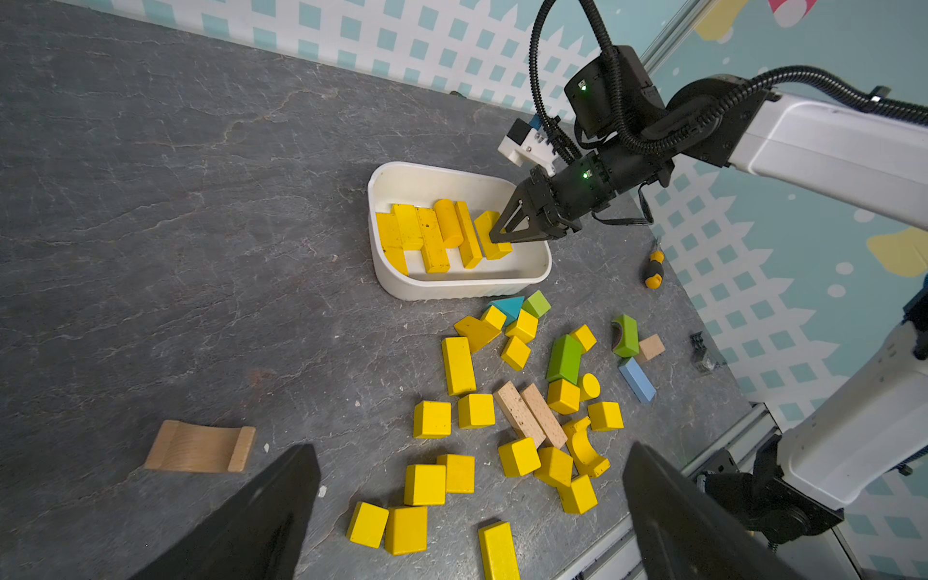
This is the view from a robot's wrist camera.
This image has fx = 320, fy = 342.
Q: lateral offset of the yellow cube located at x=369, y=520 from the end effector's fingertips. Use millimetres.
left 81 millimetres
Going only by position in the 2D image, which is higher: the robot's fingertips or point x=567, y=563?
the robot's fingertips
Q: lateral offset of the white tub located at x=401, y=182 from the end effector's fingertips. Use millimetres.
left 84 millimetres
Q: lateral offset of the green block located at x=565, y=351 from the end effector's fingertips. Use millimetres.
right 134 millimetres
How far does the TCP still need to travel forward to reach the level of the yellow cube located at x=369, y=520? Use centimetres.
approx. 9.1 centimetres
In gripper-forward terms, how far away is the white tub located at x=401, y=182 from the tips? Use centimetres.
approx. 36.0 centimetres
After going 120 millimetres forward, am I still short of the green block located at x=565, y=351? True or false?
true
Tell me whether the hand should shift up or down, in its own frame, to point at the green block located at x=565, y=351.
down
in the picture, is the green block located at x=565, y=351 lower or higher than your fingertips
higher
